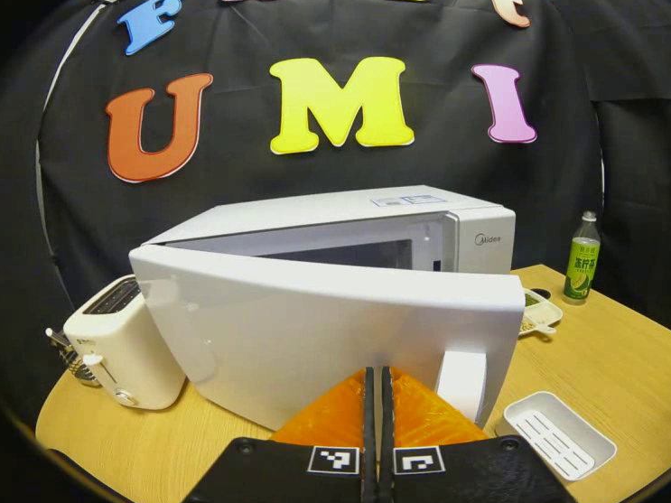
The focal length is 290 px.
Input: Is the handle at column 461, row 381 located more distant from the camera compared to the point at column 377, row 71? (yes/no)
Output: No.
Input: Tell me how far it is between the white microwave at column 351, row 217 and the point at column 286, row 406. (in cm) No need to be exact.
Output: About 21 centimetres.
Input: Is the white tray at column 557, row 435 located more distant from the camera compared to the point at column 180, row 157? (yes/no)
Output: No.
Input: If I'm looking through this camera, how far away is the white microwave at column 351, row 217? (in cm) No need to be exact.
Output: About 28 centimetres.
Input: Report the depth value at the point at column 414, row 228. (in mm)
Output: About 286 millimetres.
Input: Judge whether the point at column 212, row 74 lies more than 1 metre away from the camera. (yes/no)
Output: No.
